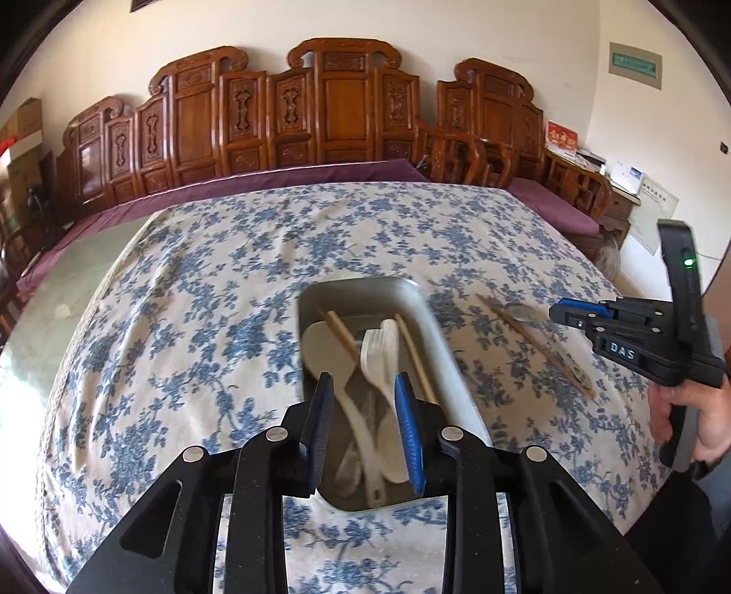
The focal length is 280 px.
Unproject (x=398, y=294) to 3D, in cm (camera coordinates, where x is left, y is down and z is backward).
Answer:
(-3.5, -1.7, -29.9)

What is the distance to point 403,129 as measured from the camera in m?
1.118

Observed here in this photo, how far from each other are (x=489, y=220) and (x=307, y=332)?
48.4 centimetres

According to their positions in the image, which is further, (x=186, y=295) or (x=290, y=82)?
(x=290, y=82)

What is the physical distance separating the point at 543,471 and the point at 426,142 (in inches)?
51.55

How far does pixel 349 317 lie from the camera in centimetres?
30.9

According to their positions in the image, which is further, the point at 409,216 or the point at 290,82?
the point at 290,82

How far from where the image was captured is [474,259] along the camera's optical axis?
1.397 ft

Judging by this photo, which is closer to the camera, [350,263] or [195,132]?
[350,263]

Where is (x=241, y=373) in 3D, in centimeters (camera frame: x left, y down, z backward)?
(12.4, 6.2, -25.9)

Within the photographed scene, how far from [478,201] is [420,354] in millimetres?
516

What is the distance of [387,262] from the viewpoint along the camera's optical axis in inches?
15.68

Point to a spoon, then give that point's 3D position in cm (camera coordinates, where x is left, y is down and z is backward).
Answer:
[523, 313], at (-21.5, 0.4, -34.0)

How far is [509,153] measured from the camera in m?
0.729

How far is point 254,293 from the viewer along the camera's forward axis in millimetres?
343

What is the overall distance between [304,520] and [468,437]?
0.557ft

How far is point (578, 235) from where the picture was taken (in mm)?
913

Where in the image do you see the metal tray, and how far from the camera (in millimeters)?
(438, 338), 239 millimeters

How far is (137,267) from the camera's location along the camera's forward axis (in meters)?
0.380
